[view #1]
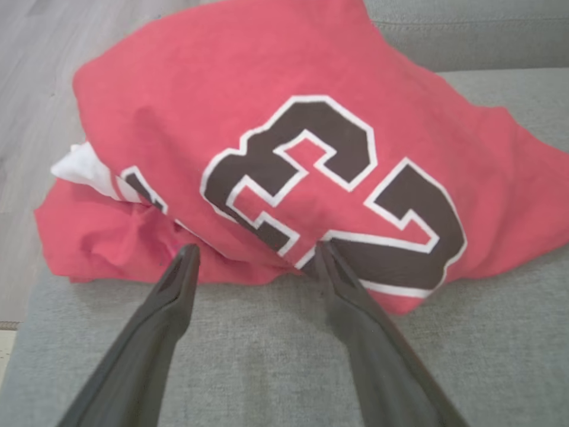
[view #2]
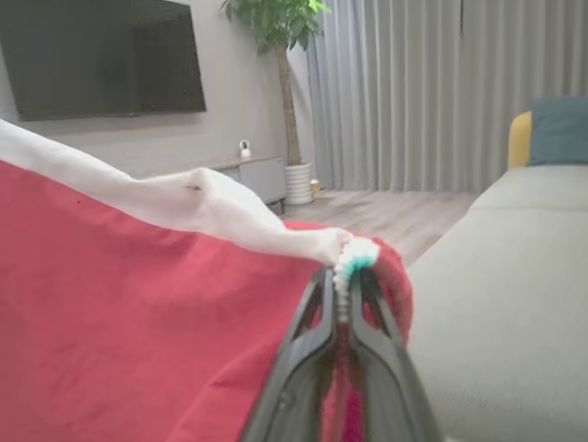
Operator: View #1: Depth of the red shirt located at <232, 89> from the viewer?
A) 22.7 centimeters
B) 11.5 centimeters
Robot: B) 11.5 centimeters
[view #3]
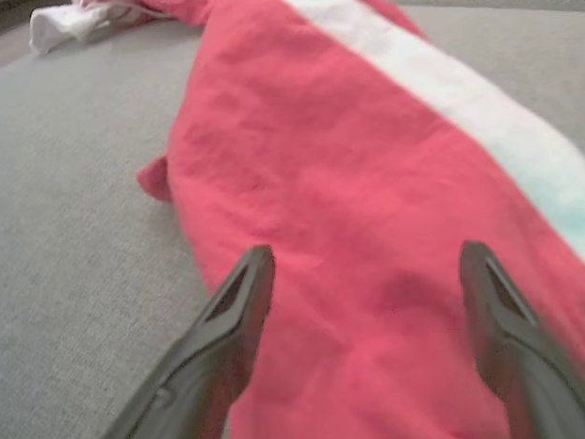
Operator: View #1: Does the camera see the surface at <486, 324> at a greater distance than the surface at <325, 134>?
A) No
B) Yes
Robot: B) Yes
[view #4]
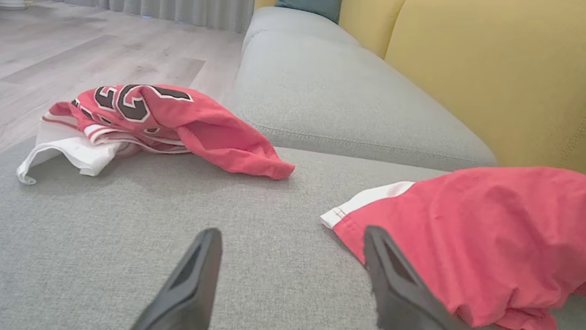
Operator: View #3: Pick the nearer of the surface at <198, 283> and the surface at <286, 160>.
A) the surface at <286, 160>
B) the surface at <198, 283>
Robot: A) the surface at <286, 160>
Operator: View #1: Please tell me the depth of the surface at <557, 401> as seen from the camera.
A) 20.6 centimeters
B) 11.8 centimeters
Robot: B) 11.8 centimeters
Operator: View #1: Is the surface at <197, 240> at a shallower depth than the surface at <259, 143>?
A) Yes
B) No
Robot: B) No
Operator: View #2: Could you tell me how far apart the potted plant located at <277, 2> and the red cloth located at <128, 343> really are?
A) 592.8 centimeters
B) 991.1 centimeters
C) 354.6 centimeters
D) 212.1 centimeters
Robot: C) 354.6 centimeters
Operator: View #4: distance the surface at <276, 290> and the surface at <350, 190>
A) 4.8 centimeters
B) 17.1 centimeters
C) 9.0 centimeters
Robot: B) 17.1 centimeters
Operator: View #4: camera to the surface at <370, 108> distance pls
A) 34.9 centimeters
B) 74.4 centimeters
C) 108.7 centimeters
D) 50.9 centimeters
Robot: B) 74.4 centimeters
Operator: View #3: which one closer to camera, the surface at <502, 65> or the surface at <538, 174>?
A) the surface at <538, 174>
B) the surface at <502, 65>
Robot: A) the surface at <538, 174>
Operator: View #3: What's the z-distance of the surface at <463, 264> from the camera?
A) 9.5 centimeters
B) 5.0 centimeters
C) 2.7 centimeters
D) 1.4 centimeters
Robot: A) 9.5 centimeters
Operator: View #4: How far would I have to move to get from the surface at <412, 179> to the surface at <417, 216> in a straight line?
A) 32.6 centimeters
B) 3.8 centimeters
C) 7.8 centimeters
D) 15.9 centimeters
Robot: D) 15.9 centimeters
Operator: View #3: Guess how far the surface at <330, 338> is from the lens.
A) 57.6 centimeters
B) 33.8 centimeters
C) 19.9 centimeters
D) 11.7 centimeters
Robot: D) 11.7 centimeters
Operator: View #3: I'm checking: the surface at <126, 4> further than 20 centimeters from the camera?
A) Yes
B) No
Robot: A) Yes
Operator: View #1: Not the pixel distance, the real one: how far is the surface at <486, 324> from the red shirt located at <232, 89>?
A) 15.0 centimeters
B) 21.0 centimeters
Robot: A) 15.0 centimeters
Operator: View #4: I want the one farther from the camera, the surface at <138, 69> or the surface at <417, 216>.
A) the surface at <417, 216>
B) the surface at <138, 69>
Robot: B) the surface at <138, 69>
